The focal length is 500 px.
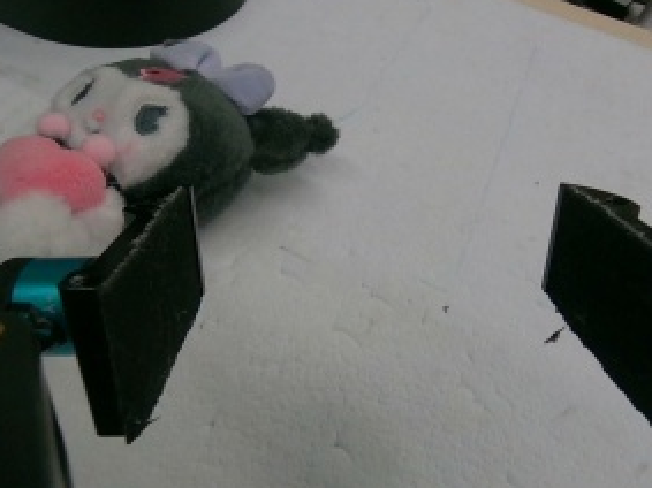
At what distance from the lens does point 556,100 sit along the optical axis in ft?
0.898

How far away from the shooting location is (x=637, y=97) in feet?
0.933

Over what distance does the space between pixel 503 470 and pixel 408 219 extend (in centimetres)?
9.9

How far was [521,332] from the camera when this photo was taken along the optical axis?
0.181m

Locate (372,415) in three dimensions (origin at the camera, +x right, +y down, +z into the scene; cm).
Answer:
(1.5, 5.4, 15.7)

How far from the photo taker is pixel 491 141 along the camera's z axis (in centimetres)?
24.5

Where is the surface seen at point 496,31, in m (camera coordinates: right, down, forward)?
(0.107, -0.134, 0.311)

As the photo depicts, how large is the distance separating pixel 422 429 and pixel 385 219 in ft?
0.278

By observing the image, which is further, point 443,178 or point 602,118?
point 602,118

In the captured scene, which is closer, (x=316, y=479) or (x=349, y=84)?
(x=316, y=479)

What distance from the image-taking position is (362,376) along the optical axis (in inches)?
6.47

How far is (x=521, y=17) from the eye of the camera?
32.6 cm

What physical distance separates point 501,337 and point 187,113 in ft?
0.431

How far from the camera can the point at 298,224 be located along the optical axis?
0.200 meters

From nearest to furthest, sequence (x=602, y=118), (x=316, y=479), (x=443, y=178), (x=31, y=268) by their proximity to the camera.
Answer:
1. (x=31, y=268)
2. (x=316, y=479)
3. (x=443, y=178)
4. (x=602, y=118)

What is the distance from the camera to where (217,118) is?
163mm

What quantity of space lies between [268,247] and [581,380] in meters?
0.122

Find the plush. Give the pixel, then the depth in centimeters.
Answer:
(134,130), 15.2 centimeters
